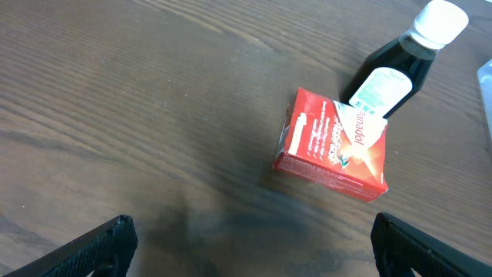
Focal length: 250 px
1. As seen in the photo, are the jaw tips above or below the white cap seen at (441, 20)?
Below
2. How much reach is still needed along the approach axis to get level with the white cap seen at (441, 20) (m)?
0.123
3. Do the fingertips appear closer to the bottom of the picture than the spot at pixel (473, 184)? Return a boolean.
True
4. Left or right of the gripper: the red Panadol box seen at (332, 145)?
right
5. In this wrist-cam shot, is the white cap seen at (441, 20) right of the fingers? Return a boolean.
True
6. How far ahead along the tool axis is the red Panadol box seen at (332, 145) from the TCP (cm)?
10.4
